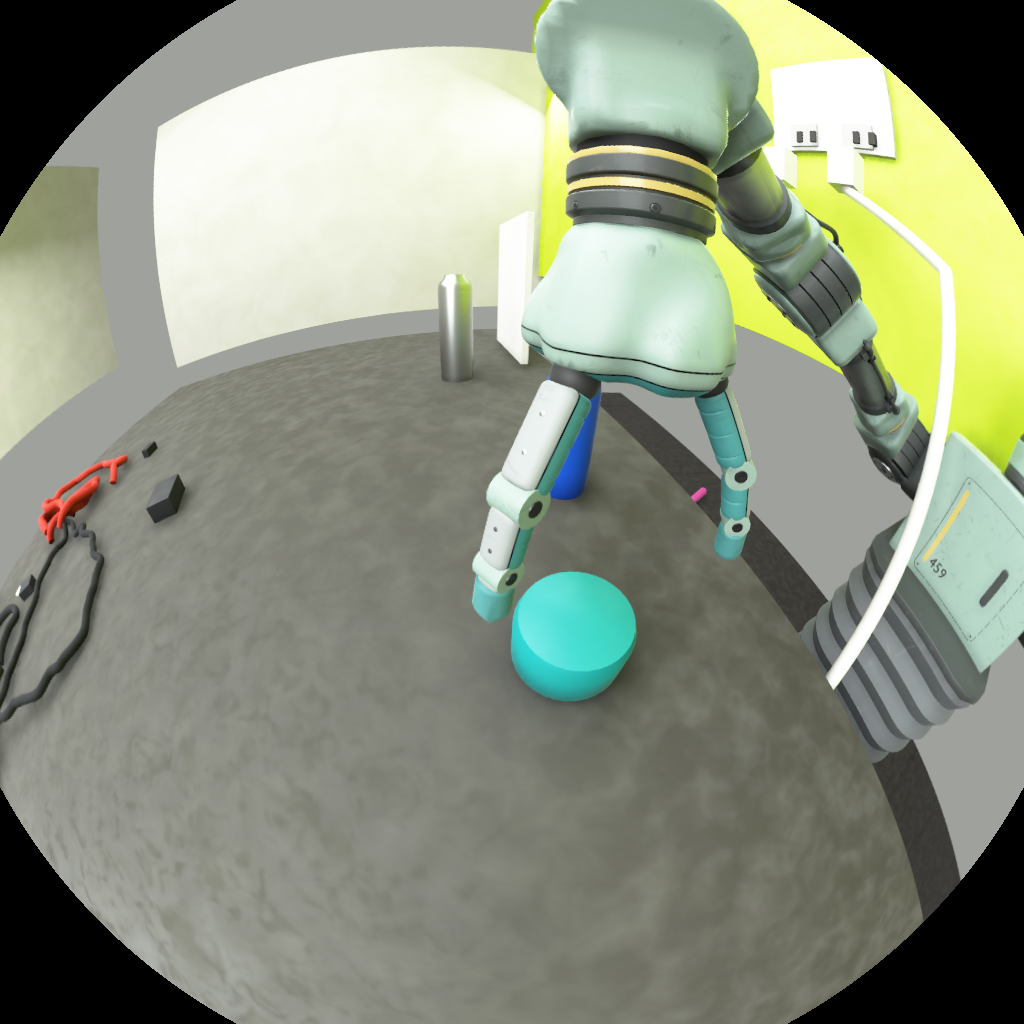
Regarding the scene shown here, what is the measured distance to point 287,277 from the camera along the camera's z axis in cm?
167.6

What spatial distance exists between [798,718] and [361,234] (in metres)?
2.80

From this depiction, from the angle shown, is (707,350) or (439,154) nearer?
(707,350)

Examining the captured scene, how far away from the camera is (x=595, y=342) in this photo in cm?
10.0

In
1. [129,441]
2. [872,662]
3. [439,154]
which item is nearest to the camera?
[872,662]

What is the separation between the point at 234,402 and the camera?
2.740 ft

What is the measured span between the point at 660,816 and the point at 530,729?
133 millimetres

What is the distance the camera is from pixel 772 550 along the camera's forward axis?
75.34 inches

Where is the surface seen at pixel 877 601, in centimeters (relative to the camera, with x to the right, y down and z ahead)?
(39.1, 9.6, 21.8)

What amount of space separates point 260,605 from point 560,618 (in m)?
0.33

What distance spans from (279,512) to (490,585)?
0.45 meters

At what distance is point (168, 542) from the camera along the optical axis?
0.37 metres

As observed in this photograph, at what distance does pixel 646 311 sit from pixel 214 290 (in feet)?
9.91

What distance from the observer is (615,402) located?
11.999ft

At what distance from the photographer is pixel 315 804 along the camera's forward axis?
0.576ft

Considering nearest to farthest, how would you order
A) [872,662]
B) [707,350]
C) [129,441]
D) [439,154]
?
[707,350], [872,662], [129,441], [439,154]

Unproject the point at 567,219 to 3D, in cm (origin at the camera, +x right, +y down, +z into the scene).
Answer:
(31.7, -167.2, 149.6)

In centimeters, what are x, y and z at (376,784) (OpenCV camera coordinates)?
(-10.5, 21.1, 20.0)

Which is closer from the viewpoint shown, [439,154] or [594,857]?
[594,857]

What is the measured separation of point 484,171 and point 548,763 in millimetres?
2795

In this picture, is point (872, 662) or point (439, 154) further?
point (439, 154)

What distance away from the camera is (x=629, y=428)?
314.9 cm

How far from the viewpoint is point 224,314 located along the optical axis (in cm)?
165.1
